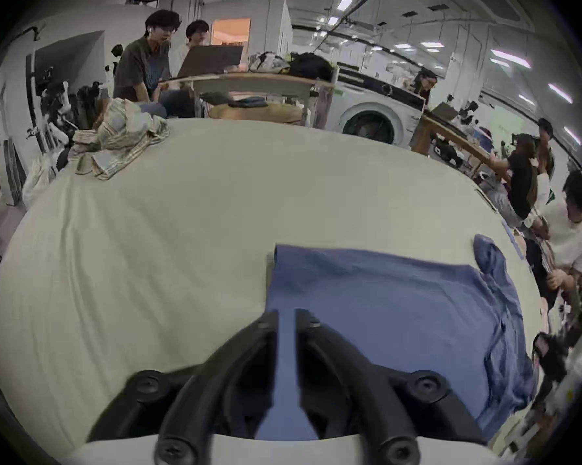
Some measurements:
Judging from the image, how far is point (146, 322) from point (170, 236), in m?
About 0.121 m.

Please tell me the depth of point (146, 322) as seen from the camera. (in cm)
14.6 cm, roughly.

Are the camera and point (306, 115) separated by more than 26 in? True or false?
true

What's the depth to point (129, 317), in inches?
Looks like 5.6 in.

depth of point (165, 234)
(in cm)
22.3 cm from the camera.

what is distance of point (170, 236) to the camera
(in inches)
It's roughly 8.8 in from the lens.

